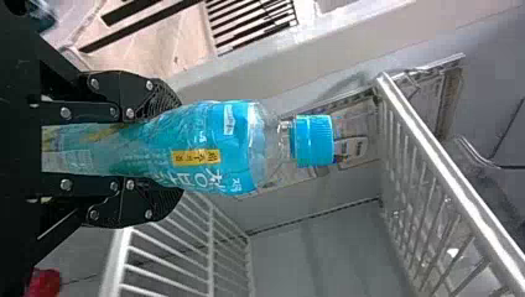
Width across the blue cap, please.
about 0.7 inches
